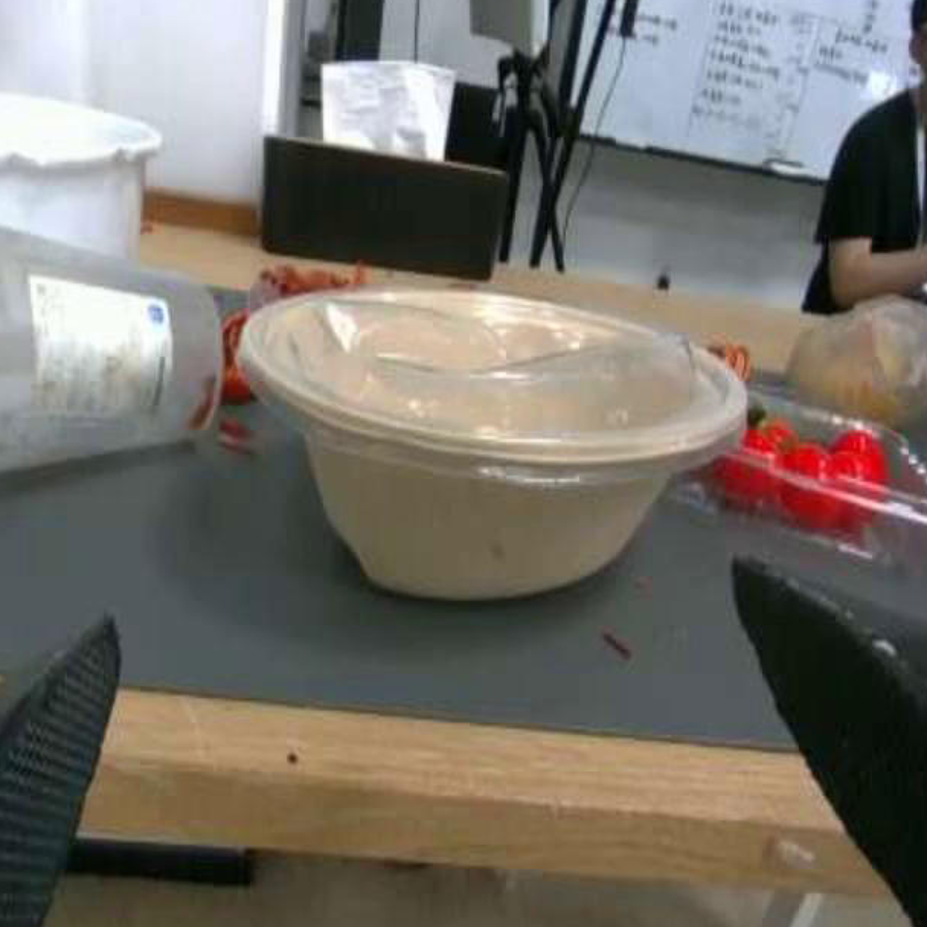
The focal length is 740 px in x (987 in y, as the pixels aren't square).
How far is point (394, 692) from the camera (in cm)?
24.7
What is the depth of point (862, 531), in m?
0.366
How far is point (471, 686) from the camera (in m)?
0.253
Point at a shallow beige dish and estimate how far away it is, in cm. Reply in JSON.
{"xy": [438, 465], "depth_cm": 22.2}
